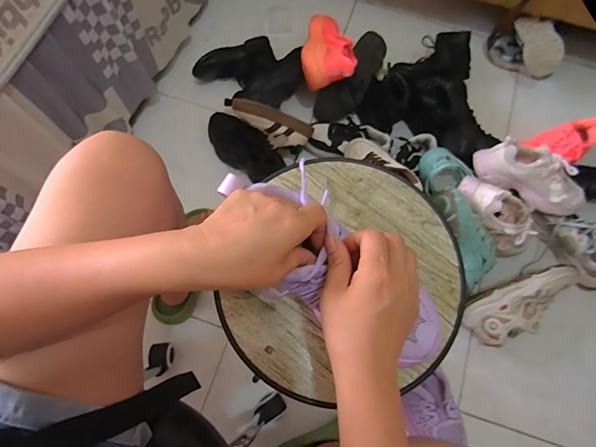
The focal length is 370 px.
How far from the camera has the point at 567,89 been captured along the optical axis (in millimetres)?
976

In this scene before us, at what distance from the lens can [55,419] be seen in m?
0.34

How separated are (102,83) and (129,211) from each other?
1.616 feet

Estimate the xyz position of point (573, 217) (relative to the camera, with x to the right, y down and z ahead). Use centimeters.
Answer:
(59.1, -1.3, 79.6)

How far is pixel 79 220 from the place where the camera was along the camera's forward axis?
352 millimetres

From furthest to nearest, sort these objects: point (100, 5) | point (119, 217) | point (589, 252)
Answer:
point (589, 252) → point (100, 5) → point (119, 217)

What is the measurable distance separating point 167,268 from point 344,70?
684 mm

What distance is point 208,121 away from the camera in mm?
887

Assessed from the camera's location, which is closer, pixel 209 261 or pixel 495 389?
pixel 209 261

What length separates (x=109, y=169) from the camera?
35.6cm

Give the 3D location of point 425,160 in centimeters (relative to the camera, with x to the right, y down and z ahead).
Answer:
(28.3, -13.9, 82.1)

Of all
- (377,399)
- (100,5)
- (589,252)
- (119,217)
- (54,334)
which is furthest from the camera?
(589,252)

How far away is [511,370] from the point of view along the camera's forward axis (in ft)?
2.54

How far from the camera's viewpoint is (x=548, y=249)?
0.82 metres

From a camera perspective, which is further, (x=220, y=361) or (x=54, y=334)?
(x=220, y=361)

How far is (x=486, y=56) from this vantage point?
3.308ft

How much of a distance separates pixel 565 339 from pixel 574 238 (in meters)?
0.22

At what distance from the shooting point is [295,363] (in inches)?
15.23

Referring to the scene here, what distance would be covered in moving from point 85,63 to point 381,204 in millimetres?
600

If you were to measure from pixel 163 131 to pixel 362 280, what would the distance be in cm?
75.3

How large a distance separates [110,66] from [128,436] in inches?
25.98

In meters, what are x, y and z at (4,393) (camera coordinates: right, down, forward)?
(-0.260, 0.151, 0.328)

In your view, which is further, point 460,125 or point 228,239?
point 460,125
